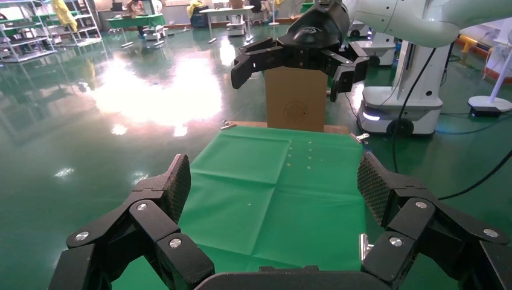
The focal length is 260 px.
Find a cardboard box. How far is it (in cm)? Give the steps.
Pixel: (296, 86)
Edge pixels: (266, 96), (326, 101)
Apparent span = sqrt((326 - 266)**2 + (101 - 96)**2) = 60 px
Actual span ~ 35.2 cm
Distance = focal length * actual span / apparent span = 260 * 35.2 / 60 = 152.5 cm
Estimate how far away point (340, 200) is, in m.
0.724
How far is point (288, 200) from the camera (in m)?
0.738
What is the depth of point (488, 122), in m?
2.096
